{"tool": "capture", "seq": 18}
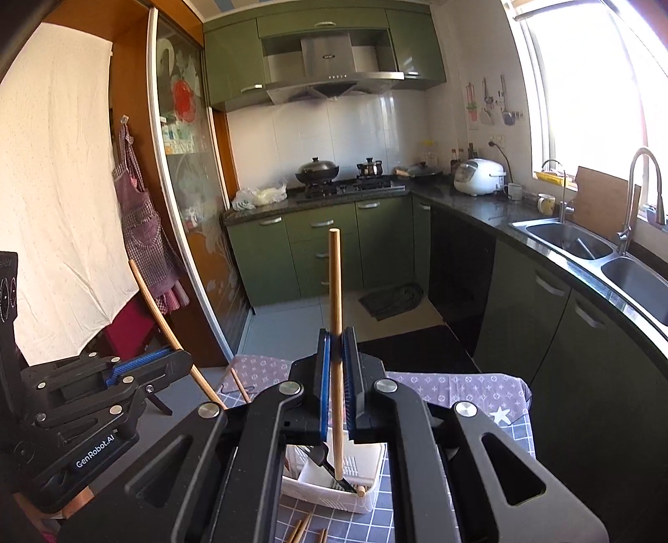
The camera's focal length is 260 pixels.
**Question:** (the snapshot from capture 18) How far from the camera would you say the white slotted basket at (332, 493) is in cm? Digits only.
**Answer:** 16.3

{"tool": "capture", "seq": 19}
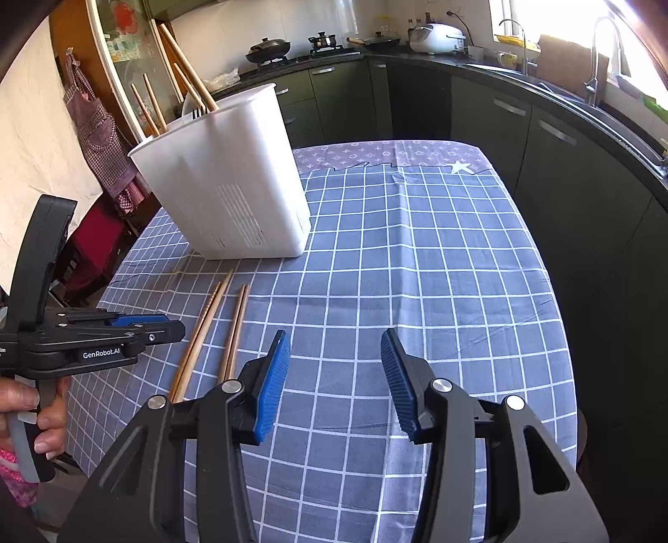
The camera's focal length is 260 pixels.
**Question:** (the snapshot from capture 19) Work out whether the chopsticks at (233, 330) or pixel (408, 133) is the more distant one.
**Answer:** pixel (408, 133)

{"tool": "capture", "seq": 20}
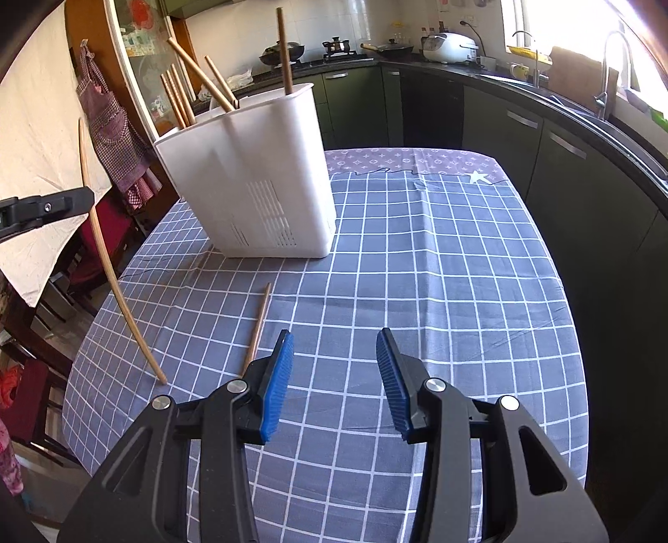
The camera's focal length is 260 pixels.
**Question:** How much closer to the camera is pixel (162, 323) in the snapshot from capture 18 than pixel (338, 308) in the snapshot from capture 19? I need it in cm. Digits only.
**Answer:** 7.1

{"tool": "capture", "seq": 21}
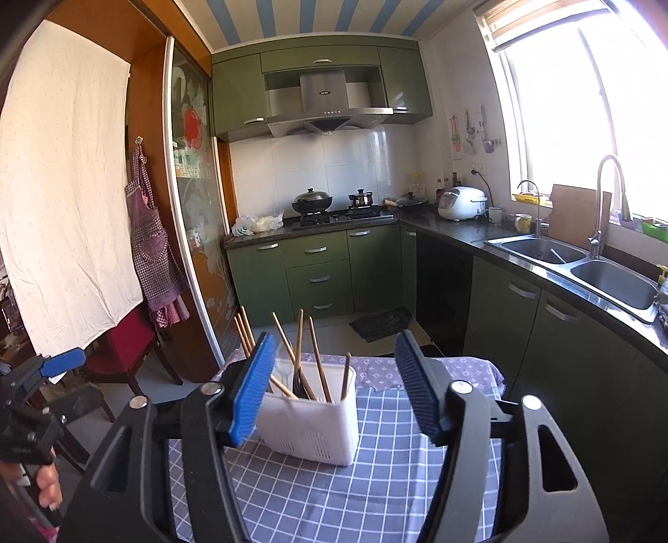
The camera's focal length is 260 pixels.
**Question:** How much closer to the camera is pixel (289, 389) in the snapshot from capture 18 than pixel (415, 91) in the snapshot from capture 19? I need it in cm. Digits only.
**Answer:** 88.1

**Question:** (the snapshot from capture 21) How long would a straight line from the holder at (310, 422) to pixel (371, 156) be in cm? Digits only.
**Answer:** 231.7

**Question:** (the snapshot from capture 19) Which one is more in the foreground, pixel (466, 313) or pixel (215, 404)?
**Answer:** pixel (215, 404)

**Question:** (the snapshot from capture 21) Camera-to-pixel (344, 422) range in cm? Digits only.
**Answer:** 25.1

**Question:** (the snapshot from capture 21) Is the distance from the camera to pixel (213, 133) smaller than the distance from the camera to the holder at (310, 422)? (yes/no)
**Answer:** no

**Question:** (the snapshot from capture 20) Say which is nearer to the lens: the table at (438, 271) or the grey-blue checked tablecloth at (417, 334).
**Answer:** grey-blue checked tablecloth

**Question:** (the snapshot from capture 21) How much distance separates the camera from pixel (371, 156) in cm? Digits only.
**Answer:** 216.3

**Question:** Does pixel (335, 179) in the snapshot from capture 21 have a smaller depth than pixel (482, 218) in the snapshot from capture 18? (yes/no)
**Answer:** no

